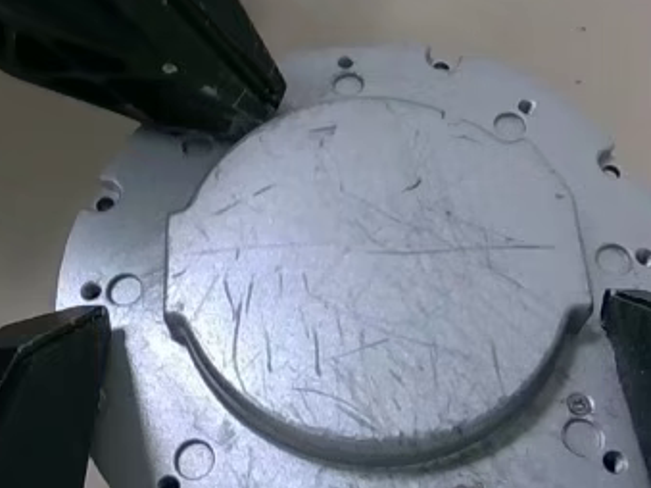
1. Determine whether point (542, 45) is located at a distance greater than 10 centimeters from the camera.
Yep.
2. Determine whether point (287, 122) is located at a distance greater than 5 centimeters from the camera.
Yep.
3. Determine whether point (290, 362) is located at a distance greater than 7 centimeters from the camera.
Yep.
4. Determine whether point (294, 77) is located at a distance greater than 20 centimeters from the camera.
Nope.
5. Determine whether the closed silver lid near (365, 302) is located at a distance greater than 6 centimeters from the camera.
Yep.
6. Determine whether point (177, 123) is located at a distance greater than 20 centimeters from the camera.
Nope.
